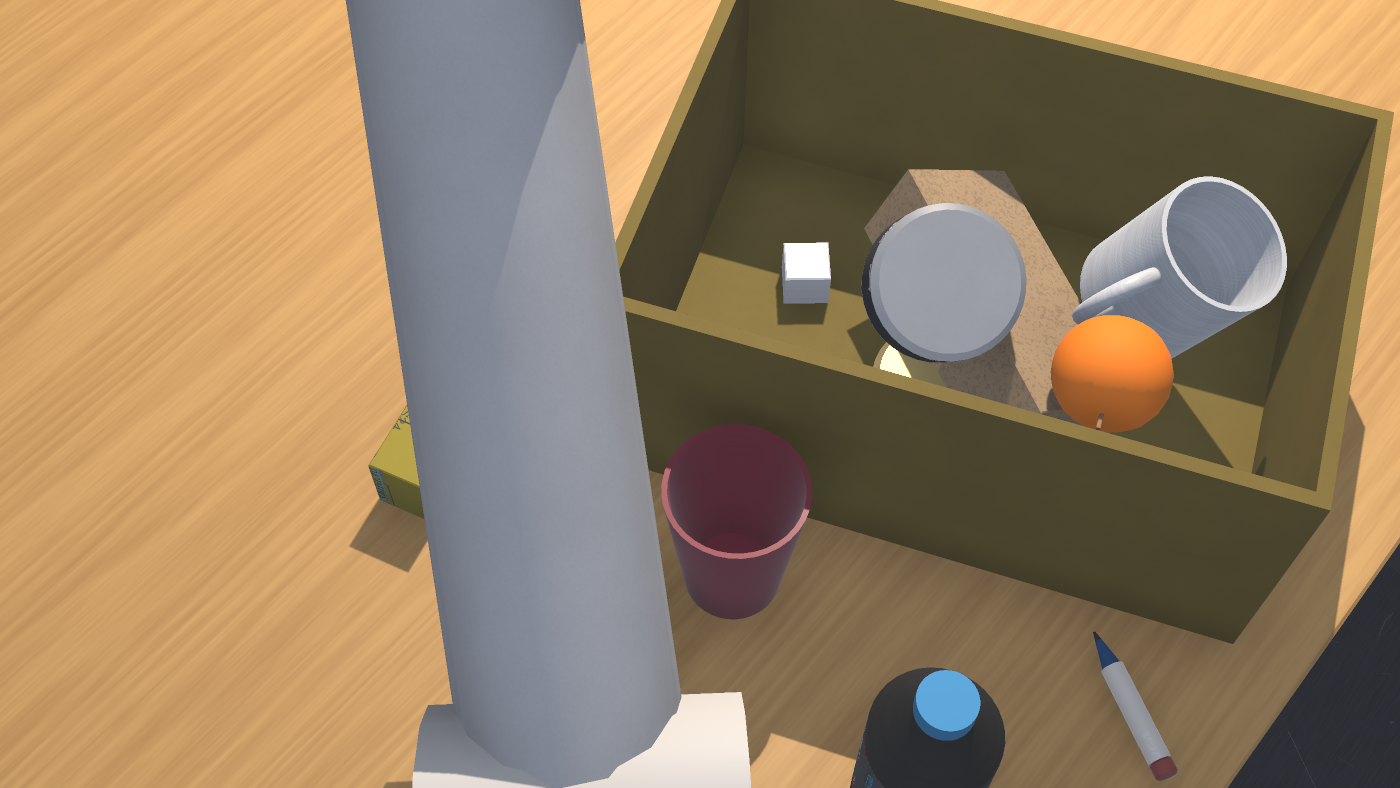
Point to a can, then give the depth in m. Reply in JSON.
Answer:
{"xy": [944, 283], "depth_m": 0.904}

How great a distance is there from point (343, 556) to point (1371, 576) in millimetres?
598

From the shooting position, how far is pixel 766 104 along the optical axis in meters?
1.097

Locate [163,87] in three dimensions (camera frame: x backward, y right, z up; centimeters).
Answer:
(-116.6, -36.9, 21.1)

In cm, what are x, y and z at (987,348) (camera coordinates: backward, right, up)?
(-90.8, 15.4, 2.4)

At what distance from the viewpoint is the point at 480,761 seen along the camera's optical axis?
1.449ft

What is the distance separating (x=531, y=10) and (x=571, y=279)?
0.228 feet

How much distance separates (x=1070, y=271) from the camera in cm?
108.9

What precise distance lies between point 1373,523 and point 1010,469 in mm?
269

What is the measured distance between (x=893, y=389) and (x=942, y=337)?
0.218ft

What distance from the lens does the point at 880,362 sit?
3.323 ft

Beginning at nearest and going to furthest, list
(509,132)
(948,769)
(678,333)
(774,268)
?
(509,132), (948,769), (678,333), (774,268)

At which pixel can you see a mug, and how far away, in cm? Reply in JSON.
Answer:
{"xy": [1205, 250], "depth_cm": 98.5}

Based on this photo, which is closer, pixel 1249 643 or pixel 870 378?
pixel 870 378

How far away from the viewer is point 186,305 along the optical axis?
1.076 metres

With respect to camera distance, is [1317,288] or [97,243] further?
[97,243]

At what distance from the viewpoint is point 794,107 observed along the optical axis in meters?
1.090

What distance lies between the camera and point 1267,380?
3.439ft

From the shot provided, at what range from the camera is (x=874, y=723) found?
82.7cm
